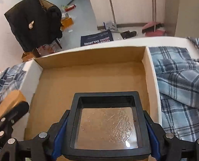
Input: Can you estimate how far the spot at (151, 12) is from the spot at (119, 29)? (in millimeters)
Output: ~512 millimeters
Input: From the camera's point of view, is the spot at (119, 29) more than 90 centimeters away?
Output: Yes
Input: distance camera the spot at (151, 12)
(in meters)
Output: Estimated at 1.208 meters.
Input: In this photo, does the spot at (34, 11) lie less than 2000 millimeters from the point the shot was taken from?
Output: Yes
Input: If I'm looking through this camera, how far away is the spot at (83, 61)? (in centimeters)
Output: 22.7 centimeters or so.
